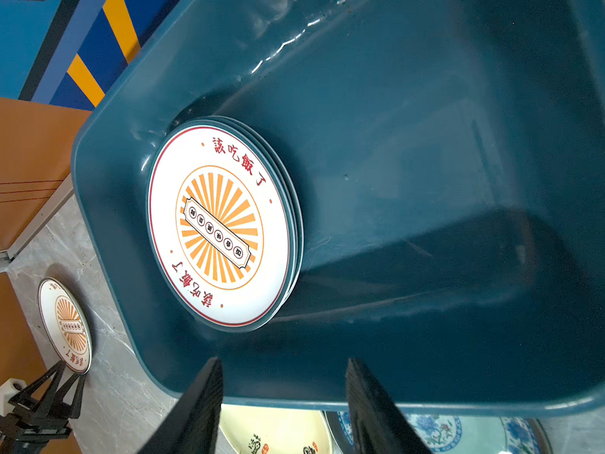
relative position of the teal plastic bin at [443, 160] wrt fingertips in gripper coords
Measure in cm. Use signs: + is right and down and forward.

10.4, -4.7, 10.3

